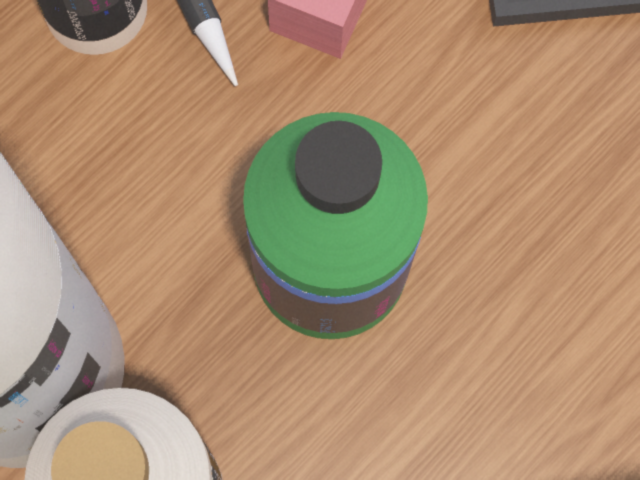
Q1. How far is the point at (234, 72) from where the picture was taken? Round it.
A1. roughly 0.60 m

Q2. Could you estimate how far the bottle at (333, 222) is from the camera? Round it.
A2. roughly 0.46 m

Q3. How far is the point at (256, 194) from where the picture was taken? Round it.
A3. roughly 0.48 m

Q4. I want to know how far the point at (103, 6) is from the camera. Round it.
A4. roughly 0.57 m

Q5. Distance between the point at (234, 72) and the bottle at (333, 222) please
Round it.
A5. roughly 0.16 m

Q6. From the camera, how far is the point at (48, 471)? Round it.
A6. roughly 0.45 m

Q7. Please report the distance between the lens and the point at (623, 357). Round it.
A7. roughly 0.58 m

